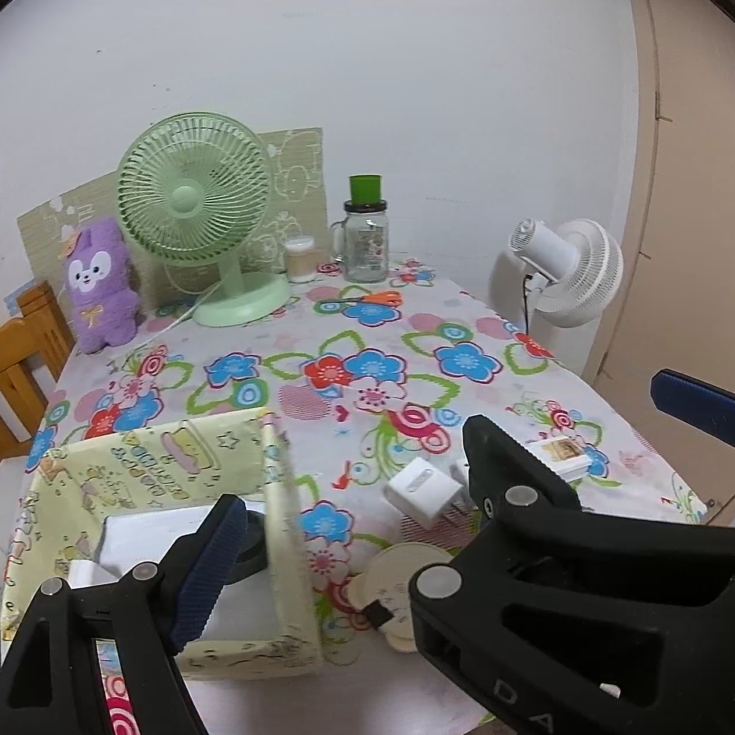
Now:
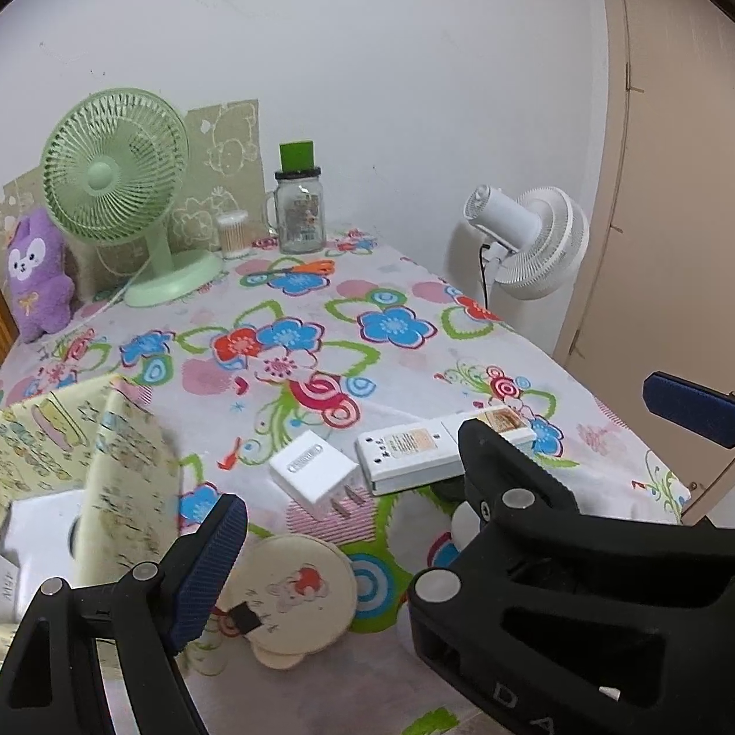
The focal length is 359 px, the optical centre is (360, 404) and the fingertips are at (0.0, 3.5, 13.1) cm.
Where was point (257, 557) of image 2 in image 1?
[385, 561]
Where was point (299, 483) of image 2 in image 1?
[417, 501]
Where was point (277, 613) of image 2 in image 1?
[405, 607]
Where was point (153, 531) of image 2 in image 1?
[301, 546]
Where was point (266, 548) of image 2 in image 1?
[392, 554]
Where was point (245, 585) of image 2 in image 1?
[375, 585]
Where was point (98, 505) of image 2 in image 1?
[285, 529]
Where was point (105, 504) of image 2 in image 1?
[288, 527]
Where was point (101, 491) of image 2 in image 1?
[283, 516]
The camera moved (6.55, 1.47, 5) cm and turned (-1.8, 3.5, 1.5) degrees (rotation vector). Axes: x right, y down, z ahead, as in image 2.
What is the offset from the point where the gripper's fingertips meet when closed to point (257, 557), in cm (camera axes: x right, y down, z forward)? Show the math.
Match in image 1: (385, 561)
Lens distortion: too large to triangulate
Estimated depth ≈ 19.0 cm
Right of the camera ≈ -6.0 cm
Down from the camera ≈ 8.9 cm
Offset = (right, down, depth) − fingertips = (-6.0, 8.9, 19.0) − (0.0, 3.5, 13.1) = (-6.0, 5.4, 5.9) cm
Between the fingers? no
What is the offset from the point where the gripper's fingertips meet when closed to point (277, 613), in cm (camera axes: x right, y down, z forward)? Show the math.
Match in image 1: (405, 607)
Lens distortion: too large to triangulate
Estimated depth ≈ 16.6 cm
Right of the camera ≈ -4.5 cm
Down from the camera ≈ 11.3 cm
Offset = (right, down, depth) − fingertips = (-4.5, 11.3, 16.6) − (0.0, 3.5, 13.1) = (-4.5, 7.8, 3.5) cm
Between the fingers? no
